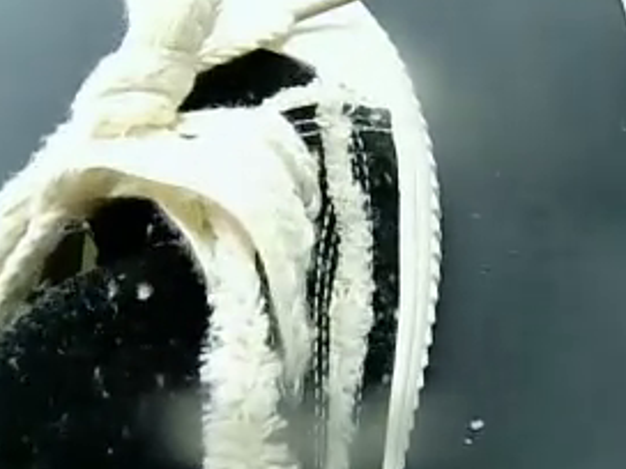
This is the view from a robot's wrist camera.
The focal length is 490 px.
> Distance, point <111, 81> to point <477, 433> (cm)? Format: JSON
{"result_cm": 13.2}
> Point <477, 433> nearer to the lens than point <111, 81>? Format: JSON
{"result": false}
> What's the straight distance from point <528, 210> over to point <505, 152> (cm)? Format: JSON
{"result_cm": 2.0}
